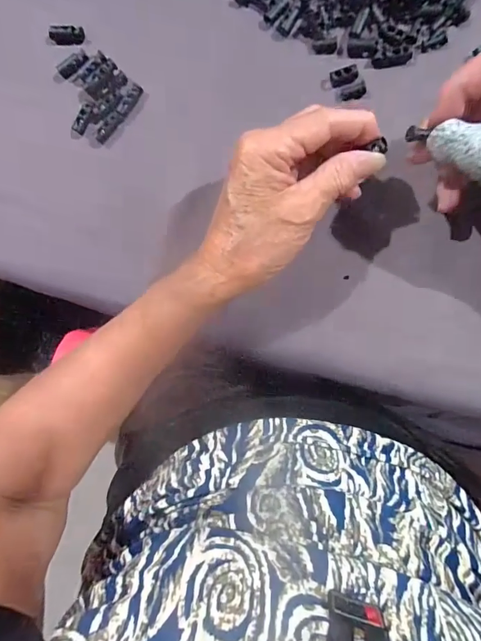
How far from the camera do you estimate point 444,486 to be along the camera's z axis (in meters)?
0.31

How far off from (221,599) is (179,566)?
0.03 metres

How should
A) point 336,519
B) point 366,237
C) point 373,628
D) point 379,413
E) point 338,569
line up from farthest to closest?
point 379,413 > point 366,237 > point 336,519 > point 338,569 > point 373,628

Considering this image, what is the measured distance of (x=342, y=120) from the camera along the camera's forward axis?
0.22 metres

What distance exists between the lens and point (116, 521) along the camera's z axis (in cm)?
32.2

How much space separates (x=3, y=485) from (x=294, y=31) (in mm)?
360

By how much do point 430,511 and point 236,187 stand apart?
0.835ft

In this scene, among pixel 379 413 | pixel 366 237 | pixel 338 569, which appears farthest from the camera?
pixel 379 413

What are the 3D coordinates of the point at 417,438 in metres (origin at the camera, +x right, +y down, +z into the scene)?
(0.158, 0.106, 0.365)

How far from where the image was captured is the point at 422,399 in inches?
11.55

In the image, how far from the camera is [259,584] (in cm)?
20.1

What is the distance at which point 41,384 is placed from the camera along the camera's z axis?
0.883 ft

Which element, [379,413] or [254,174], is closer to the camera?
[254,174]

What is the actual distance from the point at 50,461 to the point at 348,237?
0.818ft

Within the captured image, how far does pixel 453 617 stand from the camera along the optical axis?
0.21 meters

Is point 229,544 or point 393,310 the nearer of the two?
point 229,544

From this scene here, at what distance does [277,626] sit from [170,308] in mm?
166

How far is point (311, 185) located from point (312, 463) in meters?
0.18

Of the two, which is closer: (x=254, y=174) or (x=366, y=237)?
(x=254, y=174)

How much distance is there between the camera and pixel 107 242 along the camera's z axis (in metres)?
0.62

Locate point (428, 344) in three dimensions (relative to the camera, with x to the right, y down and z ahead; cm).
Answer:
(13.1, 1.7, 28.3)

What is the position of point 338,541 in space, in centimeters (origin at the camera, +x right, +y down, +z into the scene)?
(5.8, 13.0, 23.9)

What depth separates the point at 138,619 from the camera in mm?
190
